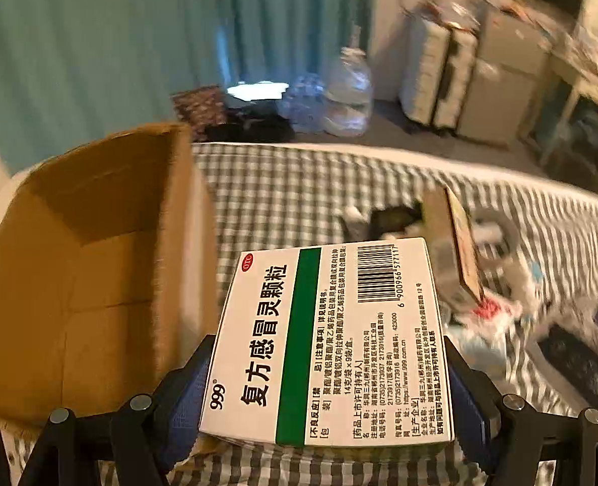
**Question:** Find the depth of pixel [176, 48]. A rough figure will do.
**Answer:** Roughly 4 ft.

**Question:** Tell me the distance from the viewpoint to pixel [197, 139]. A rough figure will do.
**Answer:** Pixel [197, 139] sits about 4 ft away.

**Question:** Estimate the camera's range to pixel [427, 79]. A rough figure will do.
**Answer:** Roughly 4 ft from the viewpoint.

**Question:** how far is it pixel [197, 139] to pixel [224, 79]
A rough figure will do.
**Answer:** They're about 2 ft apart.

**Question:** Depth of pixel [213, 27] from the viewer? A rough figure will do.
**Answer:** It's roughly 5 ft from the lens.

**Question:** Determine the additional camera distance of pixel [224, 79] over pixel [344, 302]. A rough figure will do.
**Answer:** Just about 6 ft.

